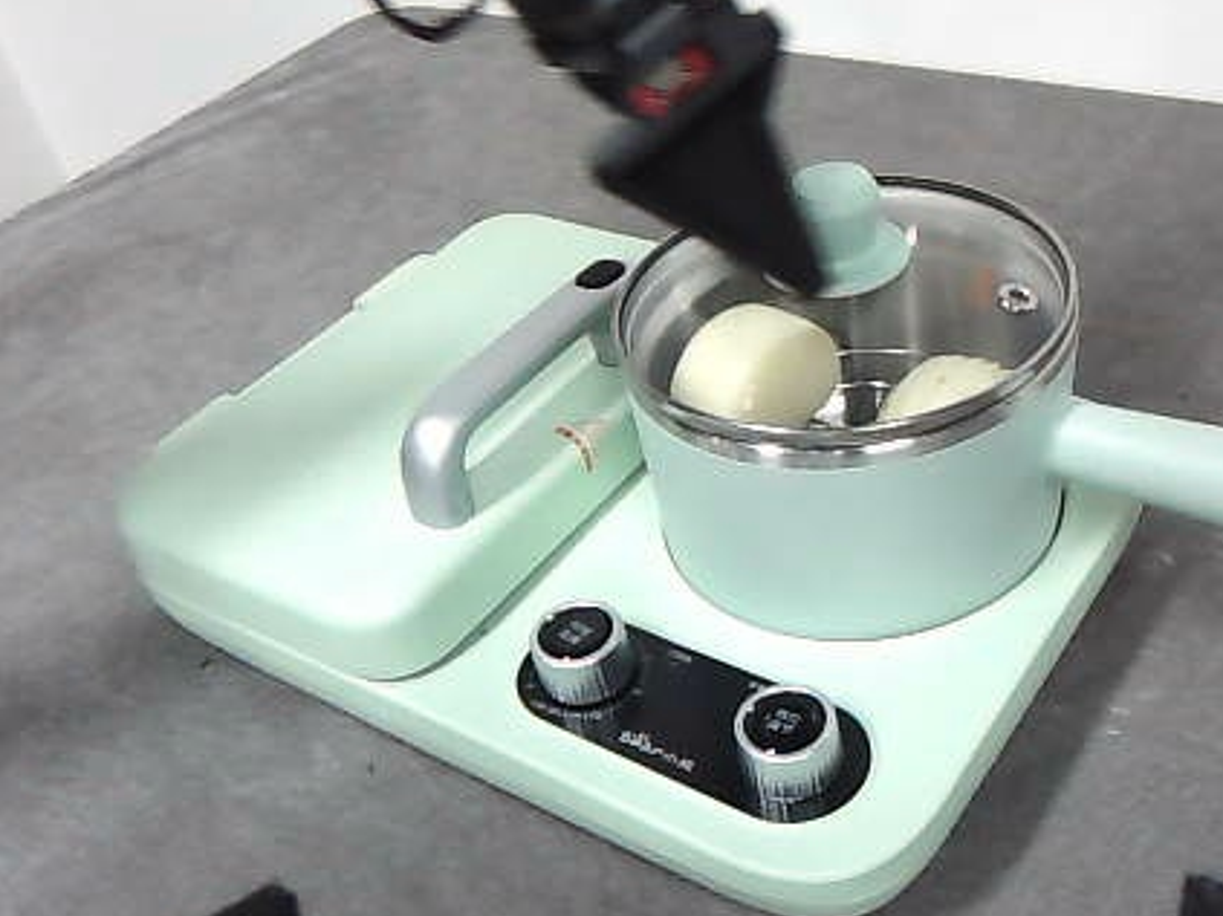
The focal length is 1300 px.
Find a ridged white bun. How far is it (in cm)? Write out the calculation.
Location: (943, 385)
Edge pixels: (886, 399), (996, 363)
Apparent size = sqrt((996 - 886)**2 + (399 - 363)**2) = 116 px
Physical size ~ 3.8 cm
Depth = focal length * physical size / apparent size = 1300 * 3.8 / 116 = 42.6 cm
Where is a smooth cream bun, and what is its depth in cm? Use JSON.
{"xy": [753, 368], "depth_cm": 46.0}
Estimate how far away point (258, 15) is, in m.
1.20
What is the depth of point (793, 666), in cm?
44.7
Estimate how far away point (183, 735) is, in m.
0.54
